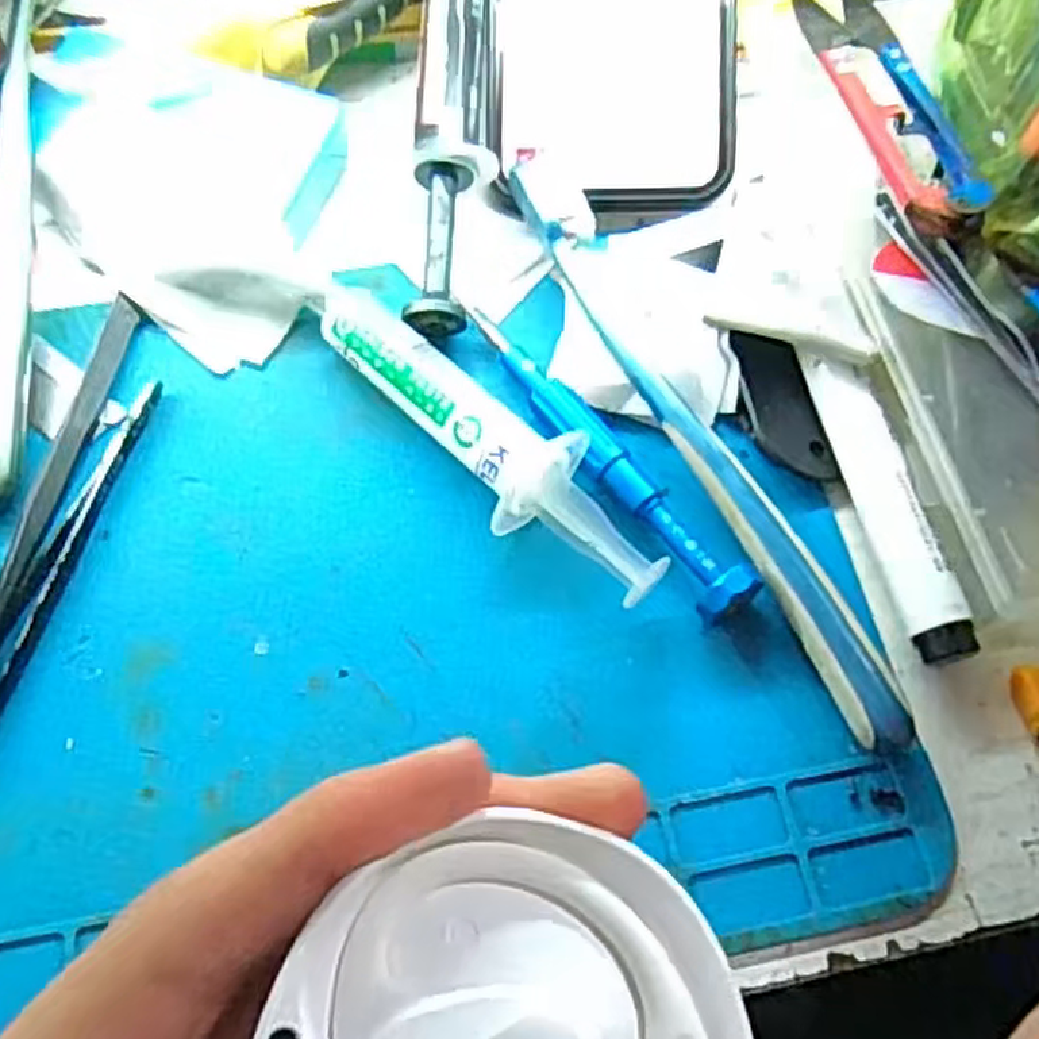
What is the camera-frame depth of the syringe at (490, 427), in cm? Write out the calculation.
Opposite edges: (348, 287), (630, 607)
True span parallel to the image plane ~ 11.0 cm
Span in the image = sqrt((630 - 348)**2 + (607 - 287)**2) = 427 px
Focal length ~ 1010 px
Depth = focal length * true span / span in the image = 1010 * 11.0 / 427 = 26.0 cm
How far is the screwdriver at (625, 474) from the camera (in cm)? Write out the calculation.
Opposite edges: (475, 308), (729, 616)
True span parallel to the image plane ~ 10.3 cm
Span in the image = sqrt((729 - 475)**2 + (616 - 308)**2) = 399 px
Depth = focal length * true span / span in the image = 1010 * 10.3 / 399 = 26.1 cm
